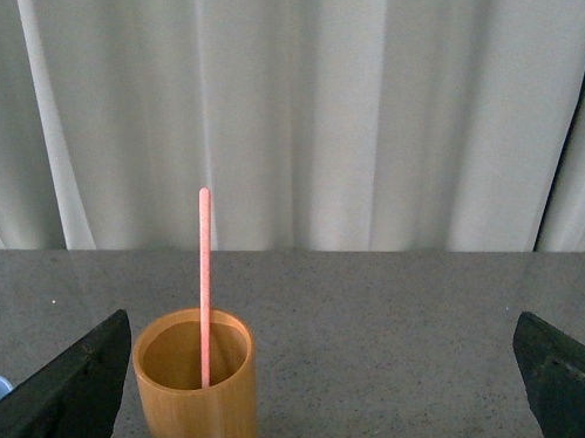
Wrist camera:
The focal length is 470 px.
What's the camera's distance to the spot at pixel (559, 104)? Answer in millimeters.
Close to 556 mm.
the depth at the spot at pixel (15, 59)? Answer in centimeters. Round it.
54 cm or so.
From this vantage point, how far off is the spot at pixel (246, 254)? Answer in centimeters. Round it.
63 cm, roughly.
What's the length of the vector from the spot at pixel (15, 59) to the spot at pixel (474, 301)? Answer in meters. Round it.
Estimated: 0.62 m.
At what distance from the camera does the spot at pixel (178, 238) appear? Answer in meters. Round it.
Around 0.67 m.
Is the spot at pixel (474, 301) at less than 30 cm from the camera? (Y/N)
N.
